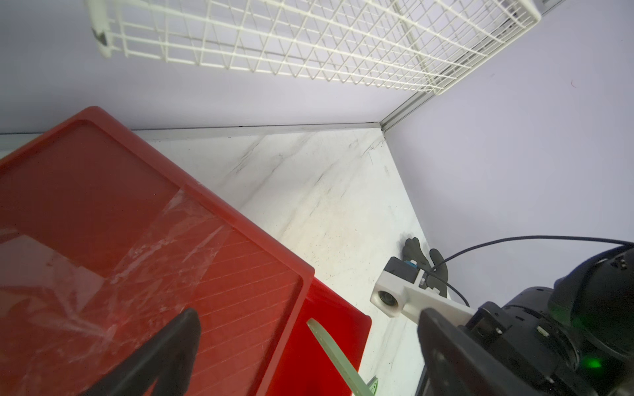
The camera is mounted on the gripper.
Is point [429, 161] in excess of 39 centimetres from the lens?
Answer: Yes.
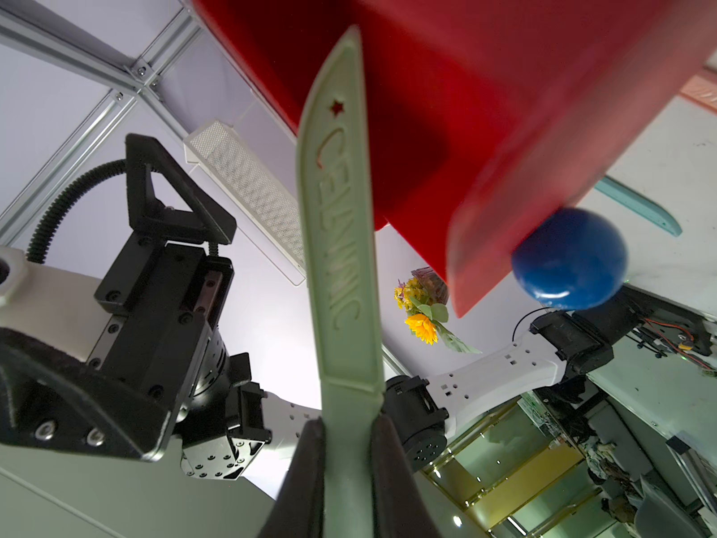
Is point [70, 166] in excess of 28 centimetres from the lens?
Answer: Yes.
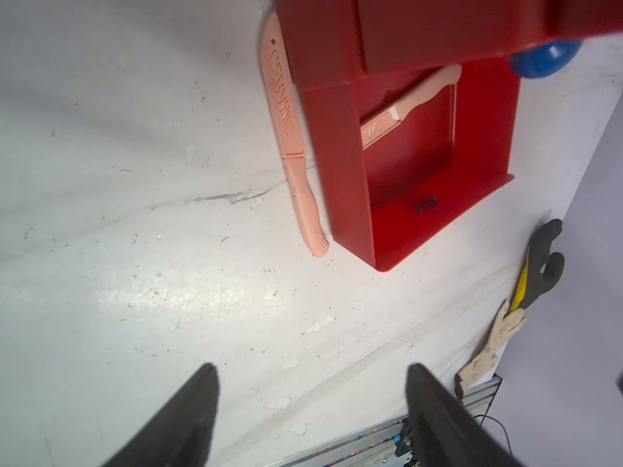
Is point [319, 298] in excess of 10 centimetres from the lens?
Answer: Yes.
